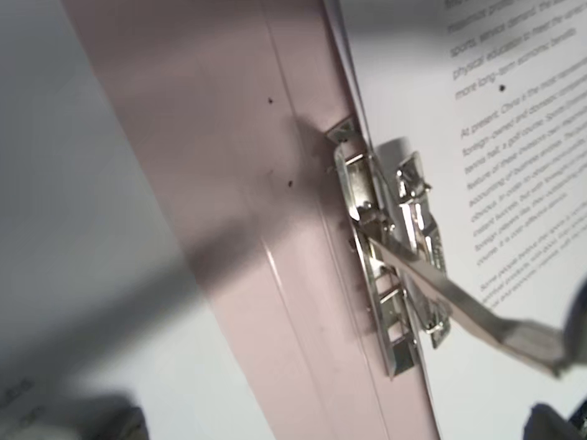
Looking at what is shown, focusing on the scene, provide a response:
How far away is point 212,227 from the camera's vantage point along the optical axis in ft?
0.341

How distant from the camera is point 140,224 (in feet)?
0.306

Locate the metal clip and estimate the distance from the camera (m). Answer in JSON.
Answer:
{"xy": [390, 230], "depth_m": 0.130}

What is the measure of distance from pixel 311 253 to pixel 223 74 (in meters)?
0.053

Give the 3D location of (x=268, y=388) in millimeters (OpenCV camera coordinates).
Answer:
(-6, 45, 127)

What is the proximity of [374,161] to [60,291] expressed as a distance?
82 millimetres

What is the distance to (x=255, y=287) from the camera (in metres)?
0.116

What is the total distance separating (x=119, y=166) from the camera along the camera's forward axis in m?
0.088

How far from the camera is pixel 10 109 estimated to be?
7.5 cm

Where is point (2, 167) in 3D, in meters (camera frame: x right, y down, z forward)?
(-0.049, -0.009, 0.076)

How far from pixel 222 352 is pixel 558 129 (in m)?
0.150

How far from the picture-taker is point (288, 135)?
0.355ft

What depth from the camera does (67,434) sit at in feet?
0.311

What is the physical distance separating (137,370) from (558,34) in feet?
0.553

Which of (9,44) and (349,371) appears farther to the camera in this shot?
(349,371)

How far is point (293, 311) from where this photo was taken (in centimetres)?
12.5

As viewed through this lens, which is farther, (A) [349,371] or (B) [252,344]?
(A) [349,371]

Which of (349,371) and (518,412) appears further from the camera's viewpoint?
(518,412)
